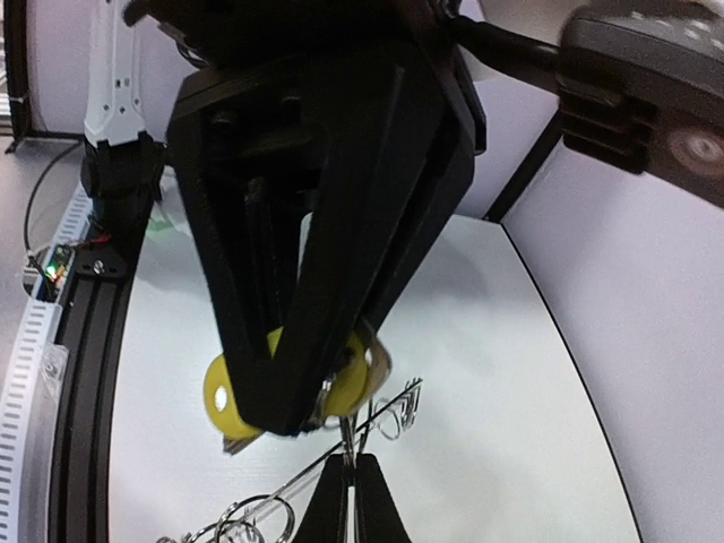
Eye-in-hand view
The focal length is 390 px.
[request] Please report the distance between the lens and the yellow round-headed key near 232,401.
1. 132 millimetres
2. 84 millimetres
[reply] 2
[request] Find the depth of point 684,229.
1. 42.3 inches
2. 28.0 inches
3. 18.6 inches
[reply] 3
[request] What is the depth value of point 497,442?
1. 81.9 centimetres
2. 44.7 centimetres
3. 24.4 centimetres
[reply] 2
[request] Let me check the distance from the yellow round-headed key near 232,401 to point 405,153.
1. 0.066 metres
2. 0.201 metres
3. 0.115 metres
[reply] 1
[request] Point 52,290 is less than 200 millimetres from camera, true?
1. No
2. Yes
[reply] 1
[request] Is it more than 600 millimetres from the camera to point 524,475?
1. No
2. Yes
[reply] 1
